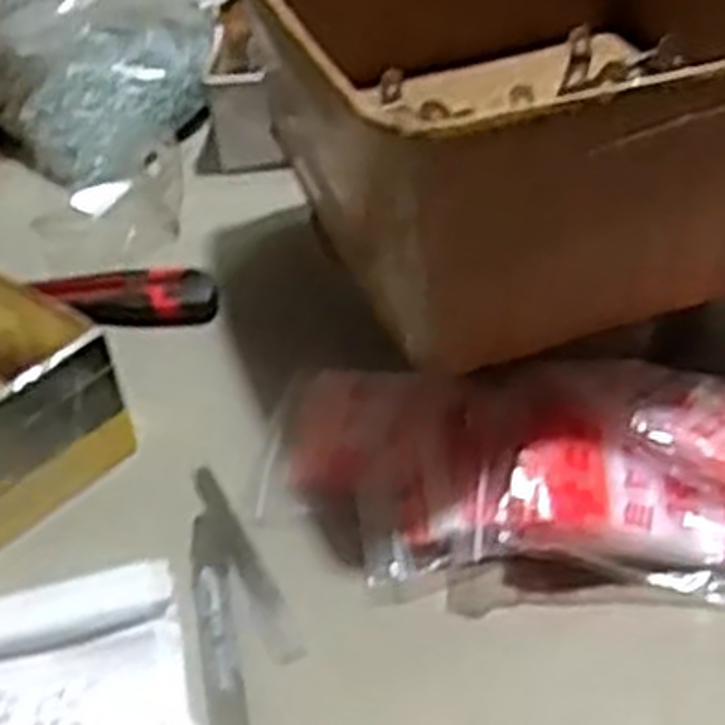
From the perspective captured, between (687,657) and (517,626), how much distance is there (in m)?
0.071

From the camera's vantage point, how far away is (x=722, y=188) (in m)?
0.537

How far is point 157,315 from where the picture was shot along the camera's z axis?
28.97 inches

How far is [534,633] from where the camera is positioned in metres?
0.527

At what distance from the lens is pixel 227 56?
0.920 meters

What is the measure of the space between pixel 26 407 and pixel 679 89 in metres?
0.321

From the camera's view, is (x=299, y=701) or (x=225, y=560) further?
(x=225, y=560)

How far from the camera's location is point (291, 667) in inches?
20.50

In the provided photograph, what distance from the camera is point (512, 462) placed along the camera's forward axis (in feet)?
1.828

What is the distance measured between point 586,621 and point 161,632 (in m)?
0.177

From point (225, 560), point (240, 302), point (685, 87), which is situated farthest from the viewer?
point (240, 302)

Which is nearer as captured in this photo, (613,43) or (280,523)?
(280,523)

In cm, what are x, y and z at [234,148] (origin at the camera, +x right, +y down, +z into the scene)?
(-8.6, -14.5, 86.8)

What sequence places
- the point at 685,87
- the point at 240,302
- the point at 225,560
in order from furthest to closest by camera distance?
the point at 240,302 → the point at 225,560 → the point at 685,87

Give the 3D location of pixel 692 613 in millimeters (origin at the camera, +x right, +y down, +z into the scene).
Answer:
(138, 105, 522)

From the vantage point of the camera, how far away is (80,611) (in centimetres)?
54.8

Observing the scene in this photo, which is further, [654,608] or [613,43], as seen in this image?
[613,43]

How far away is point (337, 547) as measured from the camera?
0.575 metres

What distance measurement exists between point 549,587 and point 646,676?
60 mm

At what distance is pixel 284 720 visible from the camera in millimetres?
501

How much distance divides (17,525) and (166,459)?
7.7cm

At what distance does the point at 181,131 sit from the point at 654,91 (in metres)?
0.474

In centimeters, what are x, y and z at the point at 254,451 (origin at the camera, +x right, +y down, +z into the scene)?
(-5.3, 4.4, 63.2)
